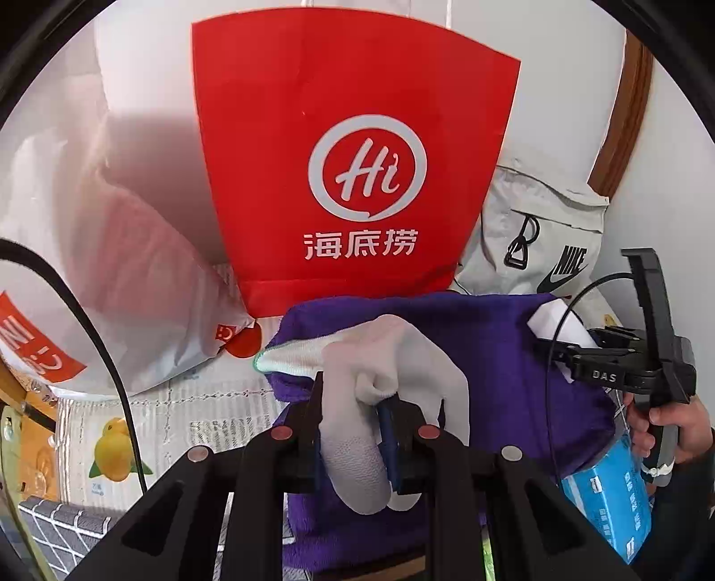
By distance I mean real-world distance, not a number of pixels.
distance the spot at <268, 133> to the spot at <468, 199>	16.7cm
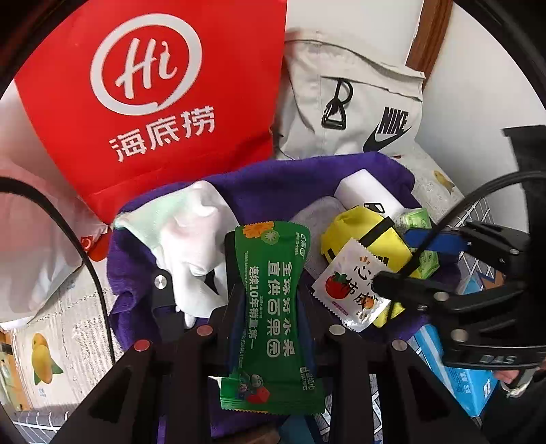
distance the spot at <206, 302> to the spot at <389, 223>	17.9cm
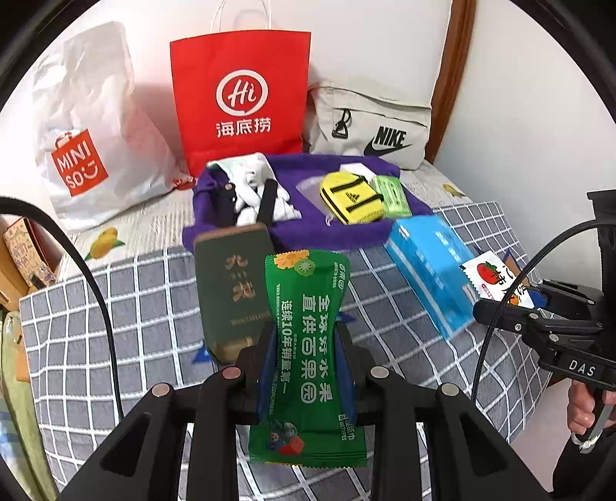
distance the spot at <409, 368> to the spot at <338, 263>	15.9cm
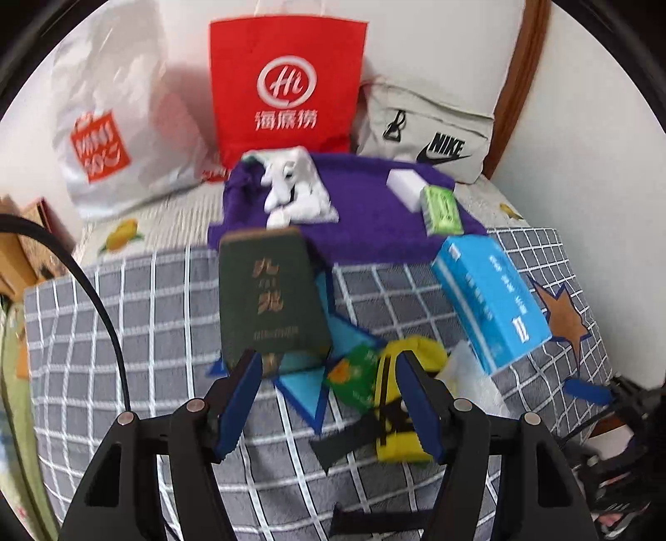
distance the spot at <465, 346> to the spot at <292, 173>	30.5cm
